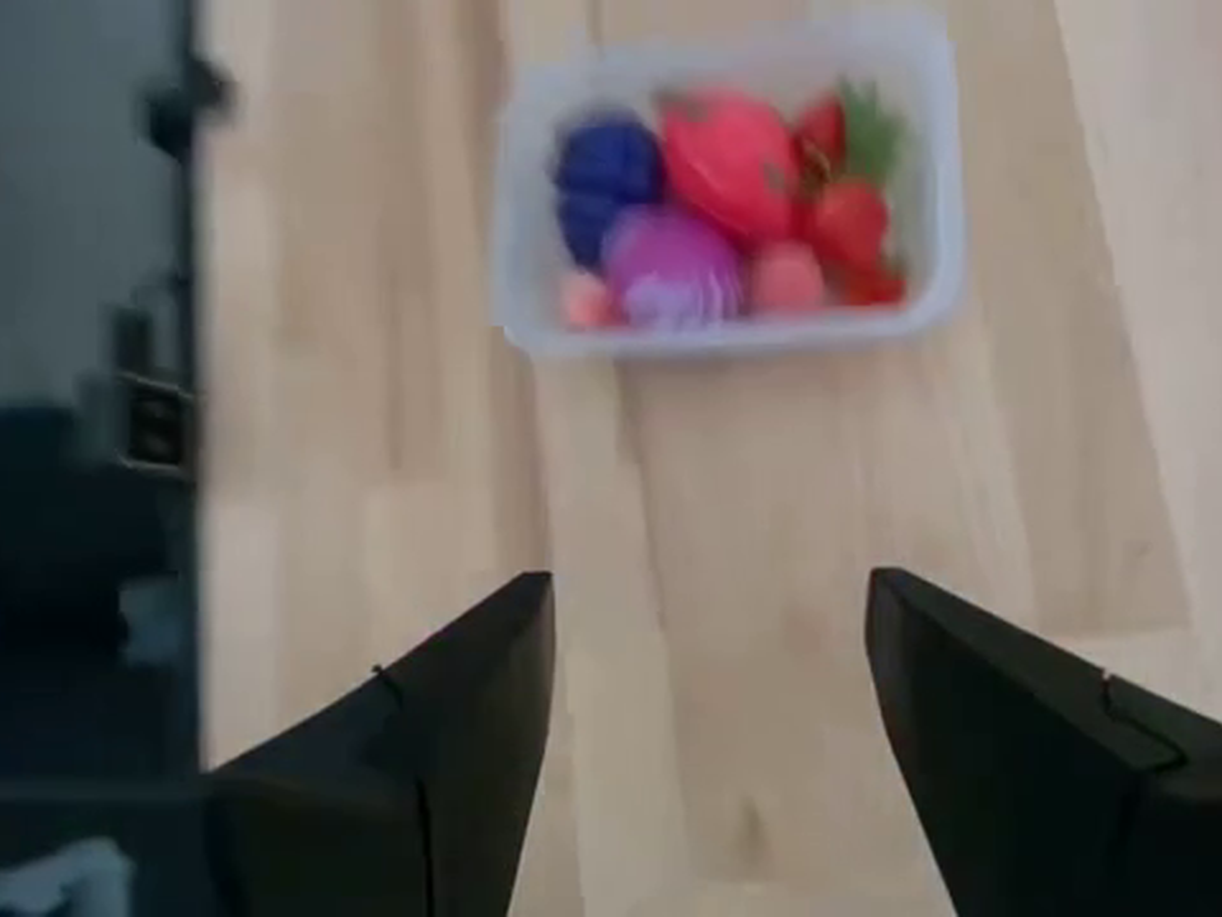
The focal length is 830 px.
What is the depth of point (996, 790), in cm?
7.4
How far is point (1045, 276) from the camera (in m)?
0.311
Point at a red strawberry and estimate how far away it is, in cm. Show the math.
Pixel: (724, 136)
Edges: (723, 89), (739, 238)
Apparent span = √((739 - 723)² + (238 - 89)²) = 150 px
Actual span ≈ 5.5 cm
Depth = focal length · actual span / apparent span = 830 · 5.5 / 150 = 30.4 cm
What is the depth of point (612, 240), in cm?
31.8
